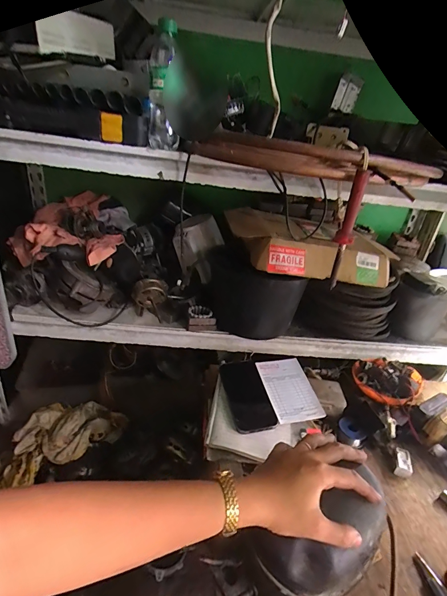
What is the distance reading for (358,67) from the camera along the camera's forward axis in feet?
3.143

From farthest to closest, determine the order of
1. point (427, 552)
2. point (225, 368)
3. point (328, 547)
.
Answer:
point (225, 368) → point (427, 552) → point (328, 547)

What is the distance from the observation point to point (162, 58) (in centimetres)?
56.2

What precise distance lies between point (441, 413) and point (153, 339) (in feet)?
2.056

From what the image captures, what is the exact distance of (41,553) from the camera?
251 mm

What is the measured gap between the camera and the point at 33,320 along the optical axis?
74.3 cm

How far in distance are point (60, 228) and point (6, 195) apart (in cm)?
12.6

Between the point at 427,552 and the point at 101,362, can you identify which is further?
the point at 101,362

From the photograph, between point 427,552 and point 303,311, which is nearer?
point 427,552

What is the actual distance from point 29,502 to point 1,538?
0.027 meters

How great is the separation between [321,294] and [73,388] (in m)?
0.700

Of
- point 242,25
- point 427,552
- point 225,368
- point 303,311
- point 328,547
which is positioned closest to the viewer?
point 328,547

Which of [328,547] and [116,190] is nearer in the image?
[328,547]

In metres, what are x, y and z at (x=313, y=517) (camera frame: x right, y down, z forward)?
(0.092, 0.222, 0.335)

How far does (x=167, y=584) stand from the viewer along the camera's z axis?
695 mm

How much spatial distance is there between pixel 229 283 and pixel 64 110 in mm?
486

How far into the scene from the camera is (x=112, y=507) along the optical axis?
0.290 m

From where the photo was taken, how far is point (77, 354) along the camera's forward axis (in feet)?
3.542

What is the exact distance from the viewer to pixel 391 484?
1.935ft

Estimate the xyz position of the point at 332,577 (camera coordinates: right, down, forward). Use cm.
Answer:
(11.1, 28.7, 33.9)

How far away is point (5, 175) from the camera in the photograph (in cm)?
63.6

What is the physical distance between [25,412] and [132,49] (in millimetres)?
924

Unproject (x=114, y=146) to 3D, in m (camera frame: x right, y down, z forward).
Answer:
(-0.192, -0.267, 0.581)
